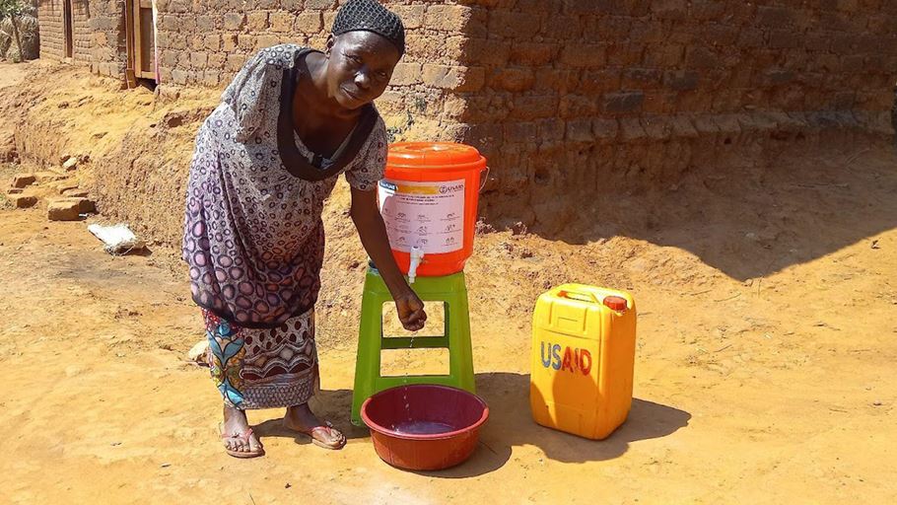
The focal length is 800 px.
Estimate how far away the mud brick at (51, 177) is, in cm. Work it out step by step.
Opposite edges: (35, 178), (68, 174)
Physical size ≈ 35.8 cm
Apparent size = √((68 - 35)² + (178 - 174)²) = 33 px
Distance = focal length · physical size / apparent size = 800 · 35.8 / 33 = 867.9 cm
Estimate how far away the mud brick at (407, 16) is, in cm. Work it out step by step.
Opposite edges: (389, 8), (425, 8)
Physical size ≈ 22.1 cm
Apparent size = 425 - 389 = 36 px
Distance = focal length · physical size / apparent size = 800 · 22.1 / 36 = 491.1 cm
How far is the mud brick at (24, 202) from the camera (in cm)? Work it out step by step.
Opposite edges: (7, 200), (37, 202)
Physical size ≈ 30.3 cm
Apparent size = √((37 - 7)² + (202 - 200)²) = 30 px
Distance = focal length · physical size / apparent size = 800 · 30.3 / 30 = 808.0 cm
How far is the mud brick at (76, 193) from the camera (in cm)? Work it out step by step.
Opposite edges: (61, 193), (88, 192)
Physical size ≈ 27.7 cm
Apparent size = √((88 - 61)² + (193 - 192)²) = 27 px
Distance = focal length · physical size / apparent size = 800 · 27.7 / 27 = 820.7 cm
